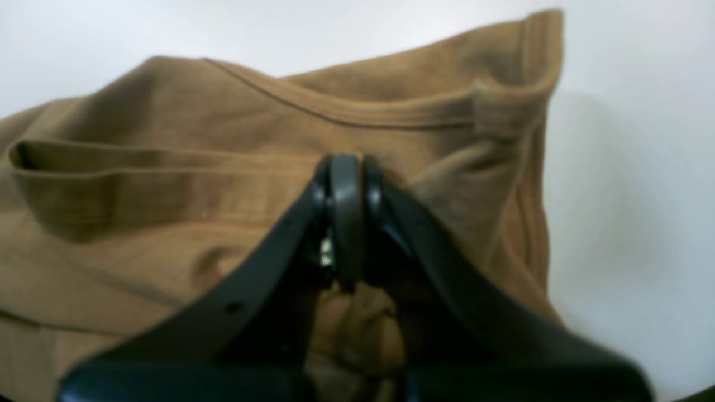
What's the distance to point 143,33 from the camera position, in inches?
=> Roughly 5.5 in.
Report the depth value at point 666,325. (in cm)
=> Roughly 11.8 cm.
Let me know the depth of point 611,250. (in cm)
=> Roughly 11.9 cm.
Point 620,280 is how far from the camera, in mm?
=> Roughly 119 mm.
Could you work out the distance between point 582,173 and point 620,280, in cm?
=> Roughly 4.4 cm.
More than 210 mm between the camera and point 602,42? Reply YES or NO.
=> NO.
